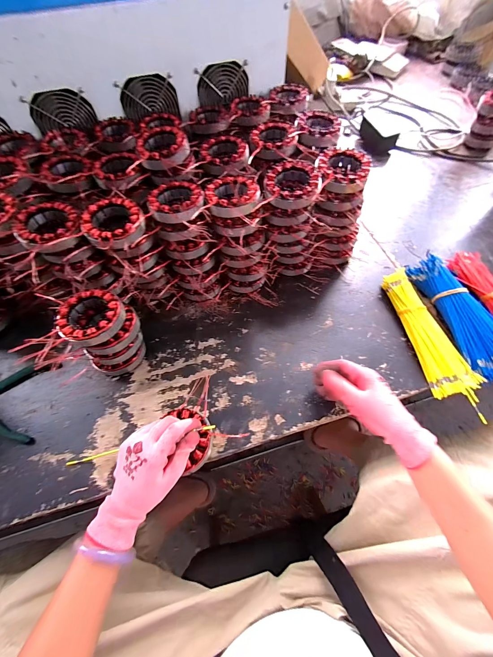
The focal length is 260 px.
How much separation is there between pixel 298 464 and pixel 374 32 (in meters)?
1.815

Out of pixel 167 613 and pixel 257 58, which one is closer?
pixel 167 613

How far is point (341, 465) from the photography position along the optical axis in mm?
842

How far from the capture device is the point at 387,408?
0.316 m

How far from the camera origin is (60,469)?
1.235 feet

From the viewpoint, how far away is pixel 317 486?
2.715ft

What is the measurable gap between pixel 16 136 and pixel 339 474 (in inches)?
45.74

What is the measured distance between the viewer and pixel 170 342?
19.22 inches

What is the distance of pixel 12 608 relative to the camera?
32.8cm

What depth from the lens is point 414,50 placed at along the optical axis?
1.074 metres

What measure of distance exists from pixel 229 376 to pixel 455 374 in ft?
1.179

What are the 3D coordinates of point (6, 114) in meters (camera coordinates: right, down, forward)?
(-0.444, -0.396, 0.482)

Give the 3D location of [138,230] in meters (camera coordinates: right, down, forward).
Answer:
(-0.163, -0.148, 0.393)

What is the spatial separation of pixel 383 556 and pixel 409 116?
1168 mm

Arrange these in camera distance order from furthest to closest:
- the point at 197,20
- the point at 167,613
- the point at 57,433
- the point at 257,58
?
the point at 257,58 > the point at 197,20 > the point at 57,433 > the point at 167,613

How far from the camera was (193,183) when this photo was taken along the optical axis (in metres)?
0.422

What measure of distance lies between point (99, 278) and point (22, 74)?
374 millimetres

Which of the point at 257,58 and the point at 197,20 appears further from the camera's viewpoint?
the point at 257,58

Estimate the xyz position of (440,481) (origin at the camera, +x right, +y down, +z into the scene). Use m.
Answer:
(0.214, 0.169, 0.288)

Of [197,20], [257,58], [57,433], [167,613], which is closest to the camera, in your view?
[167,613]

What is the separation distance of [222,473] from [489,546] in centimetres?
74.3

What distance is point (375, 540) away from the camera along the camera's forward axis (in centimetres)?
40.3

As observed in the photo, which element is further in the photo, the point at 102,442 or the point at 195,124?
the point at 195,124
